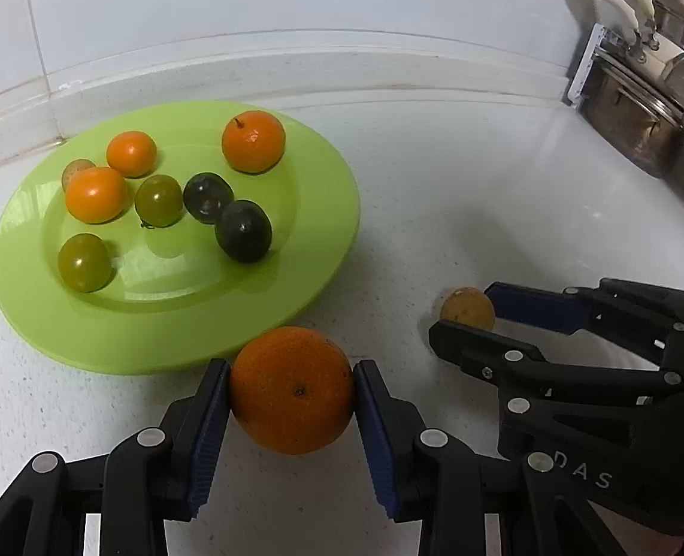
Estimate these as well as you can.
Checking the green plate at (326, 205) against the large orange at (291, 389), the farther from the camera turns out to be the green plate.
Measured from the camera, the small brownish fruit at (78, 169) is 172 mm away.
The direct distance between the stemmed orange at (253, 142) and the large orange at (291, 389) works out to 154 mm.
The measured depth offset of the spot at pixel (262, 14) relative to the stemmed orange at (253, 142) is 52 mm.
